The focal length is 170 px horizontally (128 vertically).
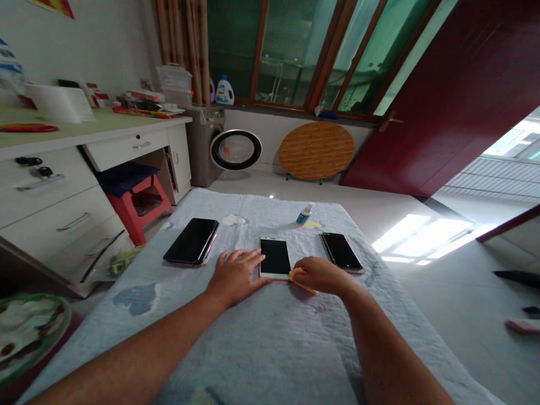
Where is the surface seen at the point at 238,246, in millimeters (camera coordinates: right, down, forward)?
(-81, 150, 446)

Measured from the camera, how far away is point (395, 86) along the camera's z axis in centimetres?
164.6

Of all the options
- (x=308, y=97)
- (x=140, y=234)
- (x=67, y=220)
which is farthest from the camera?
(x=308, y=97)

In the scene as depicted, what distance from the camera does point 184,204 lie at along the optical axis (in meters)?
0.57

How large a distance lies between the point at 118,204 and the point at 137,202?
64.3 cm

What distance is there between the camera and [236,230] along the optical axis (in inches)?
19.63

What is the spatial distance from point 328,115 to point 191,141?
1417 millimetres

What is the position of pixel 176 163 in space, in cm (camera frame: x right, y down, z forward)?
(-61.4, -34.4, 110.0)

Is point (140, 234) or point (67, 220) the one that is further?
point (140, 234)

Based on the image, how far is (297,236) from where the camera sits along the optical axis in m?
0.52

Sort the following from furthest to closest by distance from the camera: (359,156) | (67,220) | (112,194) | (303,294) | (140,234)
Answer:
1. (359,156)
2. (140,234)
3. (112,194)
4. (67,220)
5. (303,294)

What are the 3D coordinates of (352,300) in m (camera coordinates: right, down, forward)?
(0.123, 0.195, 0.275)

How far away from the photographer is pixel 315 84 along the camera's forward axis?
1677mm

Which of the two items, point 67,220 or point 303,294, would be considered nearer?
point 303,294

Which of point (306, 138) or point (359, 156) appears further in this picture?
point (359, 156)

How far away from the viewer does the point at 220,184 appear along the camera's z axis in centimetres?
182.6

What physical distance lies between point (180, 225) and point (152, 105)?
37.12 inches

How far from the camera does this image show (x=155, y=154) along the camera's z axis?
35.27 inches

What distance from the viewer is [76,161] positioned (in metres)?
0.49

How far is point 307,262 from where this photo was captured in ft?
1.15

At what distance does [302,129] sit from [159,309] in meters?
2.01

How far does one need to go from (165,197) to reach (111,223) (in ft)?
1.25

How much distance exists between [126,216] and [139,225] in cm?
11.5
